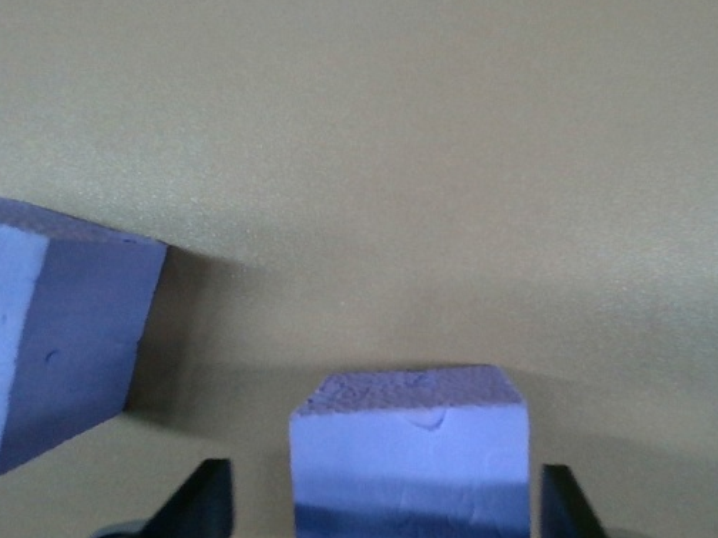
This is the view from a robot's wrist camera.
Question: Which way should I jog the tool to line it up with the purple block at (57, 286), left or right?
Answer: left

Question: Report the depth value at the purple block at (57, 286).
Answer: roughly 5.4 inches

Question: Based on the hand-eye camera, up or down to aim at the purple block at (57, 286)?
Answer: up

